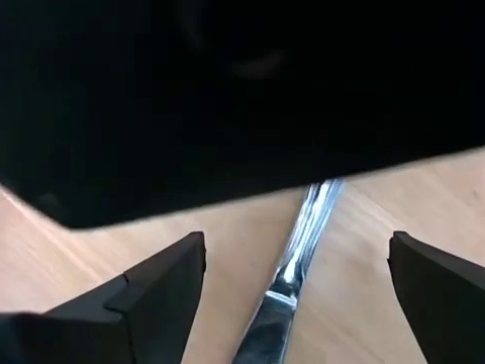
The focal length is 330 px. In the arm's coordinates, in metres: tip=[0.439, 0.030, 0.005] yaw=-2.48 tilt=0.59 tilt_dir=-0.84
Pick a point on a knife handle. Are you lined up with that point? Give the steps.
Knife handle: pixel (298, 248)
Spot straight below the gripper: (295, 240)
Error right in the image ≈ 0.001 m
Error up in the image ≈ -0.003 m
Image right, in the arm's axes = (cos(yaw), sin(yaw)) = (cos(-2.48), sin(-2.48)) = (-0.789, -0.614)
Image up, in the arm's axes = (-sin(yaw), cos(yaw)) = (0.614, -0.789)
Move = error right × image right + error up × image up = 0.001 × (-0.789, -0.614) + (-0.003) × (0.614, -0.789) = (-0.003, 0.002) m
New position = tip + move = (0.439, 0.030) + (-0.003, 0.002) = (0.436, 0.032) m
Distance to move = √((-0.003)² + 0.002²) = 0.004 m
Lined up (within 0.02 m)? 0.004 < 0.02, so yes
